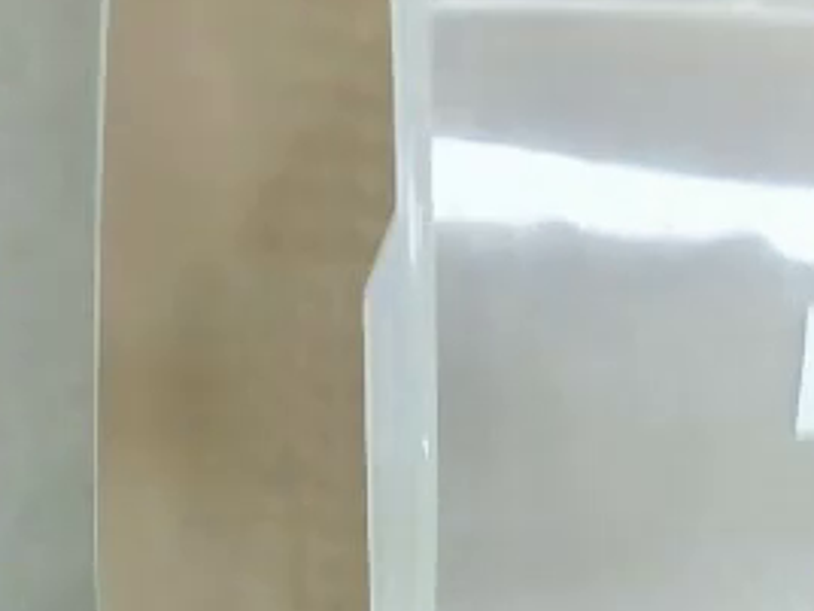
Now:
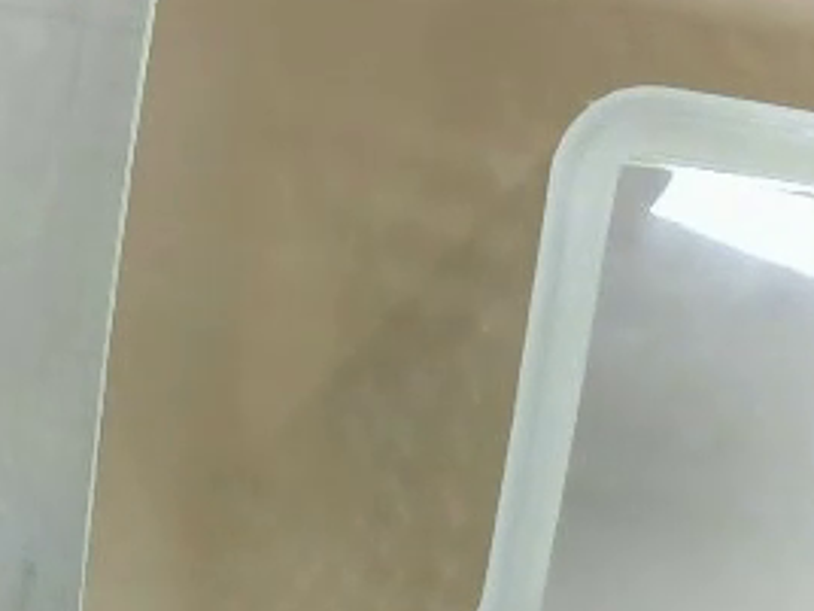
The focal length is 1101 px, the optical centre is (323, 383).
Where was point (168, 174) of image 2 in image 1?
[130, 70]
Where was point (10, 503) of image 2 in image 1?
out of view
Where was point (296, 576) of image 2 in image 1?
[260, 361]
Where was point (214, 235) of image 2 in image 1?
[167, 108]
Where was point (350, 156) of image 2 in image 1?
[256, 38]
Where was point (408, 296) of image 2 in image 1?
[310, 130]
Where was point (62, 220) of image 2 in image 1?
out of view
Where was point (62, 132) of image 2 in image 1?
out of view
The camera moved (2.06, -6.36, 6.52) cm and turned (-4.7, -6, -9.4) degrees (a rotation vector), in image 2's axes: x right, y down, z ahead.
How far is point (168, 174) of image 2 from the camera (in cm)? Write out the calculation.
Same point in image 1: (130, 70)
Lens distortion: too large to triangulate
Depth ≈ 18.0 cm
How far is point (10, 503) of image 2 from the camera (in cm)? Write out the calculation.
Same point in image 1: out of view, so can't triangulate
Depth ≈ 120.5 cm
